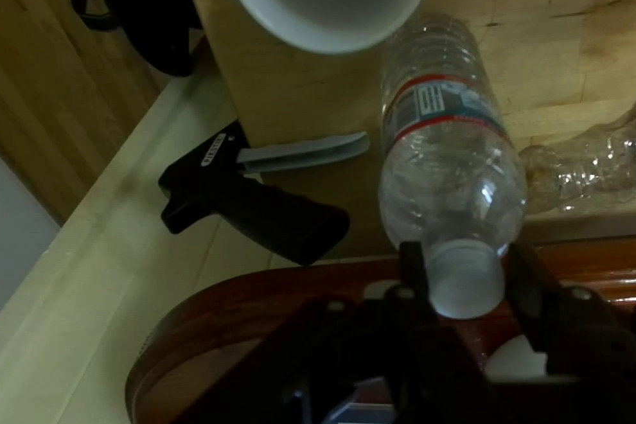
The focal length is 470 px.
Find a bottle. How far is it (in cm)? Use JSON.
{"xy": [452, 180], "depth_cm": 18.1}
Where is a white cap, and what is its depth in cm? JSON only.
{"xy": [464, 268], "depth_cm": 16.0}
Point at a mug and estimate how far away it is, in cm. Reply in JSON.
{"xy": [329, 22], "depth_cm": 20.7}
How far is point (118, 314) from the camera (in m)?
0.50
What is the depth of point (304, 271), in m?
0.27
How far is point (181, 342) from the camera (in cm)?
27.6
